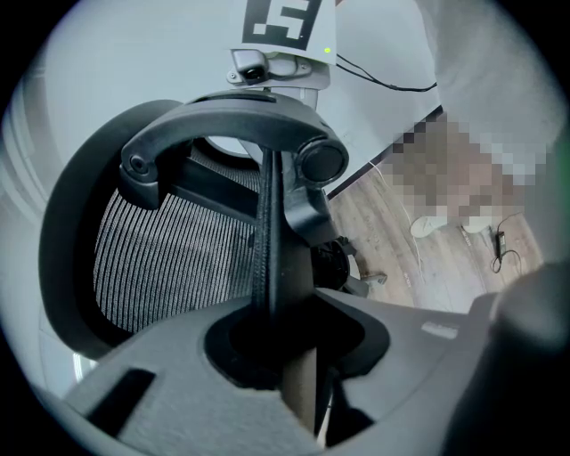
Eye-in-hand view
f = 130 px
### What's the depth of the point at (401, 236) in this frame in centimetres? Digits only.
81.3

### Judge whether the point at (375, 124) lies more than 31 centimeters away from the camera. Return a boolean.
true

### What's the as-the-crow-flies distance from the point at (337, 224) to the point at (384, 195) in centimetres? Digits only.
51.8

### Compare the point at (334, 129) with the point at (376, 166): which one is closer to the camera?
point at (334, 129)

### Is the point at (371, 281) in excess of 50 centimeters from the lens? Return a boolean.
true

